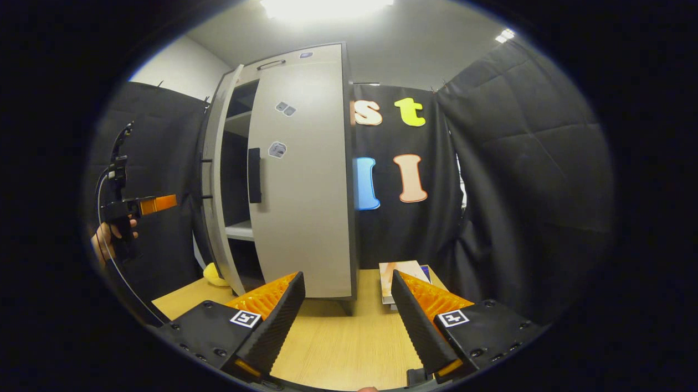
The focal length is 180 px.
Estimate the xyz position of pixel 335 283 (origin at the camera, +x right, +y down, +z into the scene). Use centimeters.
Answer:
(-3.6, 27.4, 43.4)

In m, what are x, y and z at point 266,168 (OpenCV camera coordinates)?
(-0.194, -0.075, 0.382)

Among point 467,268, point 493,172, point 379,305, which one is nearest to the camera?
point 379,305

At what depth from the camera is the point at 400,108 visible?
101.3 centimetres

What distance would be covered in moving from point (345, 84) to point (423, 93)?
1.010 m

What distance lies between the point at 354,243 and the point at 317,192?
174 millimetres

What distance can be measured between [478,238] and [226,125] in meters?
1.320

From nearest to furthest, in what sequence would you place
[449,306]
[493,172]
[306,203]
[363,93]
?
[449,306]
[306,203]
[493,172]
[363,93]

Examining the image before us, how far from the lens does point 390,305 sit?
52.8 cm

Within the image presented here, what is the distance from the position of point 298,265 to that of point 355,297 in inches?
8.02

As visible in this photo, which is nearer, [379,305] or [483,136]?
[379,305]

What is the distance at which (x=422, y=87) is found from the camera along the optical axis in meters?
1.109

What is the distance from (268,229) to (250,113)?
1.413ft

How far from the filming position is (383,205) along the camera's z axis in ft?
3.070

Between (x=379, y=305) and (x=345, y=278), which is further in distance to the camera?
(x=379, y=305)

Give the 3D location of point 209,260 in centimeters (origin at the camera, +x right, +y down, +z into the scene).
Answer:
(-101.4, 52.7, 90.5)

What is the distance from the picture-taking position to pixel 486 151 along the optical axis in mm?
653

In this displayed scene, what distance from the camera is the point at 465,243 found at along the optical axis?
33.08 inches

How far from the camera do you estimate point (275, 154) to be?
382mm

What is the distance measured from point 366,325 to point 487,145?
1.001 m

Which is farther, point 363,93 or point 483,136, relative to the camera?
point 363,93

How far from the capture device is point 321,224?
414 millimetres

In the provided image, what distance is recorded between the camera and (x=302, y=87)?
1.240ft
